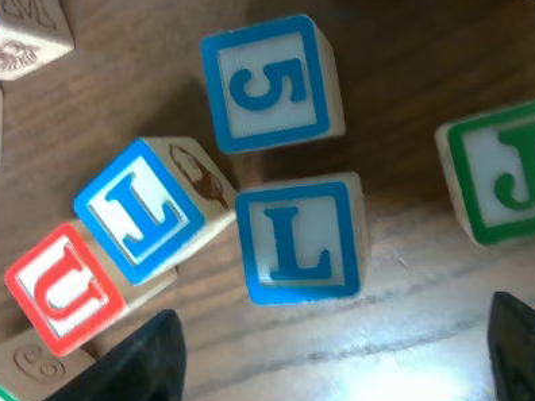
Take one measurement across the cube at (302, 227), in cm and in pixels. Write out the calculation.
Physical size ≈ 3.0 cm
Opposite edges: (297, 182), (311, 300)
Size in pixels = √((311 − 297)² + (300 − 182)²) = 119 px
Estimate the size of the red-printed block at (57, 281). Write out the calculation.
Physical size ≈ 3.0 cm
Opposite edges: (34, 248), (94, 334)
Size in pixels = √((94 − 34)² + (334 − 248)²) = 105 px
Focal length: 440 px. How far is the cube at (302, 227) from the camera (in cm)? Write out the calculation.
Depth = focal length × physical size / size in pixels = 440 × 3.0 / 119 = 11.1 cm
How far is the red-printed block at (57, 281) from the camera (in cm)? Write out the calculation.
Depth = focal length × physical size / size in pixels = 440 × 3.0 / 105 = 12.6 cm
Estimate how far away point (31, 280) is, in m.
0.126
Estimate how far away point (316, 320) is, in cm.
14.4
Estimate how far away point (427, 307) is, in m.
0.137
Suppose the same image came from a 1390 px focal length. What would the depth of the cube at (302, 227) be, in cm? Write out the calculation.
Depth = focal length × physical size / size in pixels = 1390 × 3.0 / 119 = 35.0 cm
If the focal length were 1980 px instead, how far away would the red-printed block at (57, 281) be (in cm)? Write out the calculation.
Depth = focal length × physical size / size in pixels = 1980 × 3.0 / 105 = 56.6 cm
